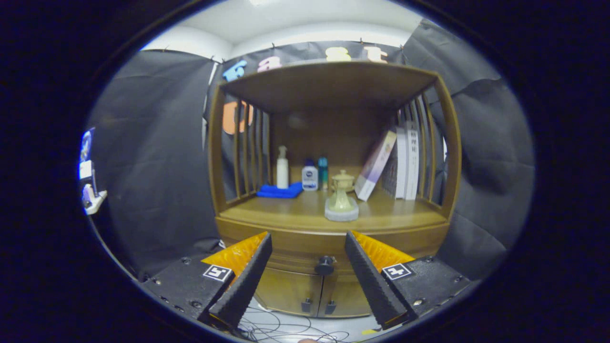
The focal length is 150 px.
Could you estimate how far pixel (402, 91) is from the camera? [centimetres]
31.5 cm
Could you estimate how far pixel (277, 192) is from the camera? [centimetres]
53.7 cm
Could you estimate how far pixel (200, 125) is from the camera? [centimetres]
97.7 cm
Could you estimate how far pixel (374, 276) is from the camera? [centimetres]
6.7 cm
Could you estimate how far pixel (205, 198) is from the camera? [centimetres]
103.4 cm
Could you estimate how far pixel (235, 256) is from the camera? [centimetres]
9.2 cm
